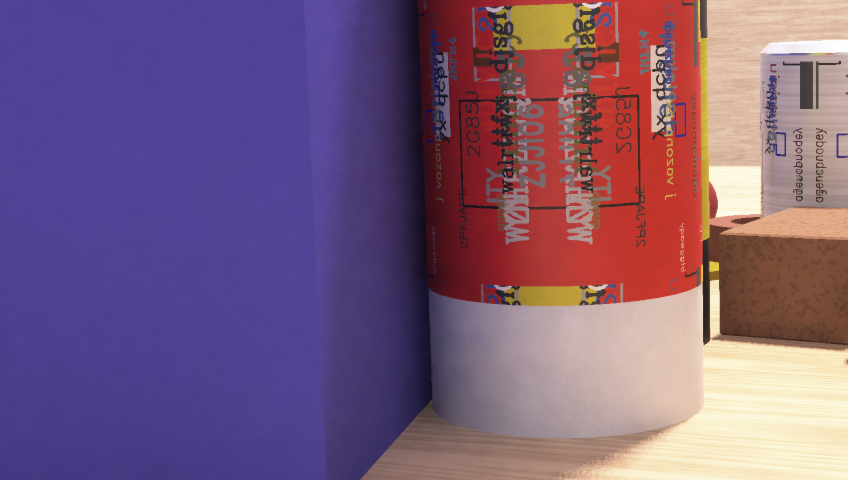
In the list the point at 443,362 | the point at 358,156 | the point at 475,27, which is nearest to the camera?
the point at 358,156

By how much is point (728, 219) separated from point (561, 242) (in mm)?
357

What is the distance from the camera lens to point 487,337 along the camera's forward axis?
447 mm

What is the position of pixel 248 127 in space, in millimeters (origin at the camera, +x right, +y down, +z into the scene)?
(-44, -28, 369)

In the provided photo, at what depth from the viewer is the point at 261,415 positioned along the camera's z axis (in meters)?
0.380

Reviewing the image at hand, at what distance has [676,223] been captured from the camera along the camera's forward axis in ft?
1.465

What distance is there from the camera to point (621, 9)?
427 mm

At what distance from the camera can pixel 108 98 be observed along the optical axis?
37.7cm

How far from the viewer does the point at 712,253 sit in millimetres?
755

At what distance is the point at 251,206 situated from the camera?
0.372 metres

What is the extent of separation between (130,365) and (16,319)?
3.4cm

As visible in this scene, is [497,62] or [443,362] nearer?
[497,62]

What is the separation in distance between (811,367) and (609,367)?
0.114 m

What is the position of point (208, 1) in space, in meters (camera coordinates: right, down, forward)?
(-0.053, -0.059, 0.367)

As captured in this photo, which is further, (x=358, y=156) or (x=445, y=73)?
(x=445, y=73)

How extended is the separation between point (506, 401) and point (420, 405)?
0.138 ft

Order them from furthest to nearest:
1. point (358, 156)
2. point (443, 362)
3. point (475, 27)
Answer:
point (443, 362), point (475, 27), point (358, 156)

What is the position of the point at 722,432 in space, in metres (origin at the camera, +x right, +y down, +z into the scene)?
(0.089, 0.057, 0.443)

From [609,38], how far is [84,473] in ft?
0.621

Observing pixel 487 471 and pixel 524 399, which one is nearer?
pixel 487 471

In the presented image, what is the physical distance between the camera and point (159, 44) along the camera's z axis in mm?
371

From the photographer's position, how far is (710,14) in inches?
136.88

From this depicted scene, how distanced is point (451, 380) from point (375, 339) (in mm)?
45
